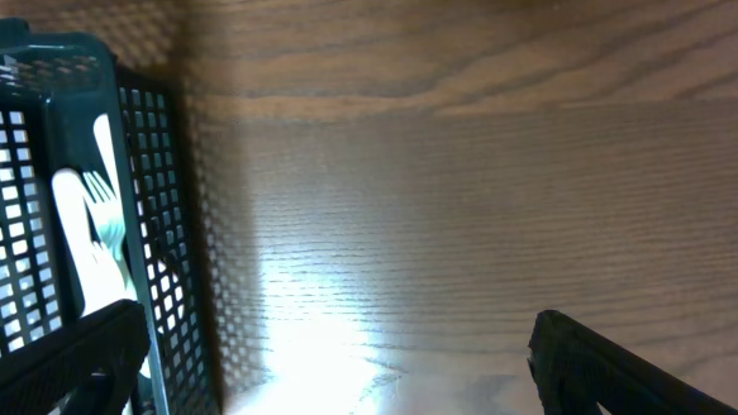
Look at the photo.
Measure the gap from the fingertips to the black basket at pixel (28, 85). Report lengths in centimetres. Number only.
27.4
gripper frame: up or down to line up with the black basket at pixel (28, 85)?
up
